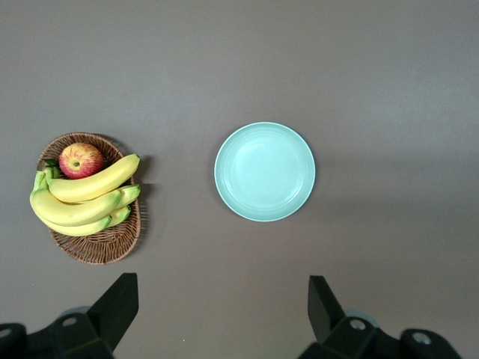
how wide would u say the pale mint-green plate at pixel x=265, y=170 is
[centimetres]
19.8 cm or so.
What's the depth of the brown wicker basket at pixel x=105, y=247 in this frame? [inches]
That's 24.8 in.
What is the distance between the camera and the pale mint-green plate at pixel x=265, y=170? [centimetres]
59.2 cm or so.
